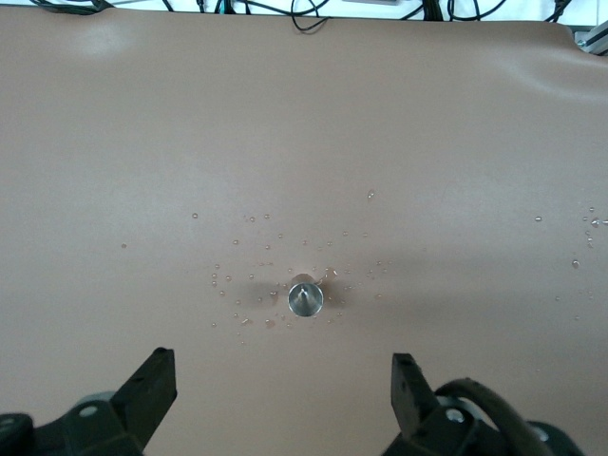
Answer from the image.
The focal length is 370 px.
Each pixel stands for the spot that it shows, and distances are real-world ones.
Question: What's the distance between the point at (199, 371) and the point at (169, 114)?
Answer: about 42.8 centimeters

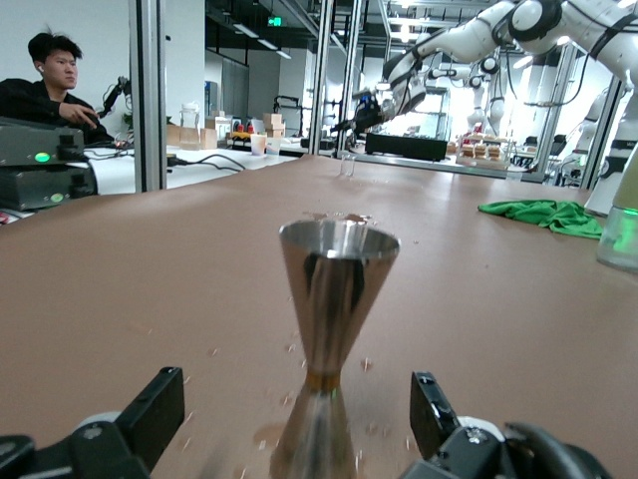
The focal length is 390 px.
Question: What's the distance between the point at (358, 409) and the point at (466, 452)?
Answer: about 13.7 centimeters

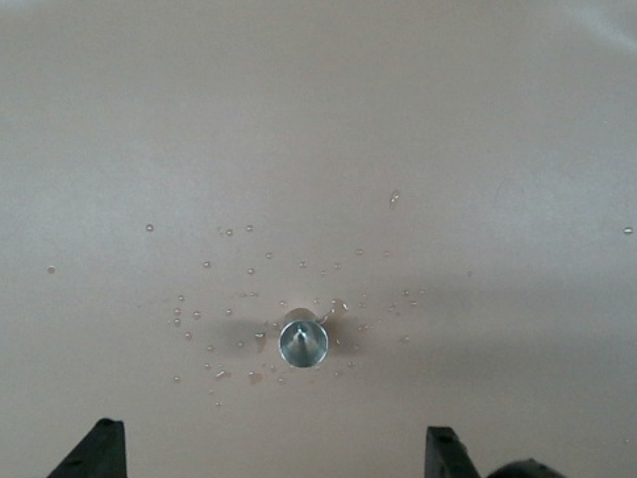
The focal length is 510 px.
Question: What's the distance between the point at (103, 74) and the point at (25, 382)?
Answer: about 37.6 centimeters

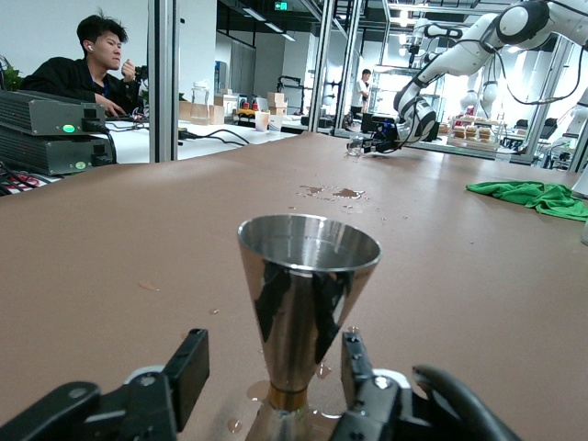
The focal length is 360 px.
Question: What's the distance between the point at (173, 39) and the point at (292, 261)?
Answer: about 60.9 centimeters

